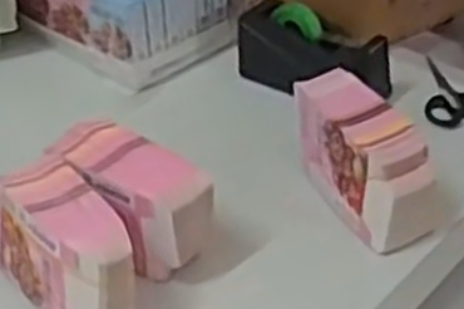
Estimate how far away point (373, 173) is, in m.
0.76
